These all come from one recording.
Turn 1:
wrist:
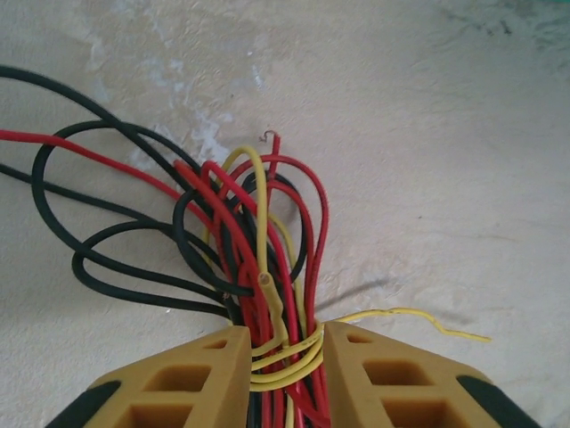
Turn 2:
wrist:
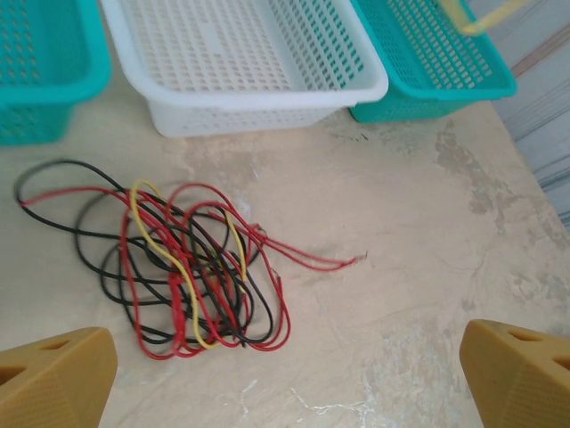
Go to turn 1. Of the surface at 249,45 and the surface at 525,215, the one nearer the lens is the surface at 249,45.
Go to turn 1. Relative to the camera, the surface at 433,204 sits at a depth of 201 mm.
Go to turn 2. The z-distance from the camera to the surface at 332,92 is 323 mm.
